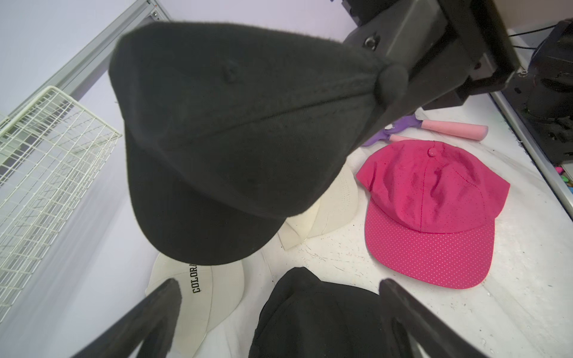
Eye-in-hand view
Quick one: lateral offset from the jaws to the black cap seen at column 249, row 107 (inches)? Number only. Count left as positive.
0.4
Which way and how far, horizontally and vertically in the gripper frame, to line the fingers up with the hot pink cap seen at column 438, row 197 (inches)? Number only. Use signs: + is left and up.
-10.0, -3.4
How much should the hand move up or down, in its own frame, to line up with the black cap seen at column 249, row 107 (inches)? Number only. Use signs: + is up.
3.0
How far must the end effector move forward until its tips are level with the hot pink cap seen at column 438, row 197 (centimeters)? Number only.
21.2
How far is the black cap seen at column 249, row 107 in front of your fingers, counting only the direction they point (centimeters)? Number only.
0.9
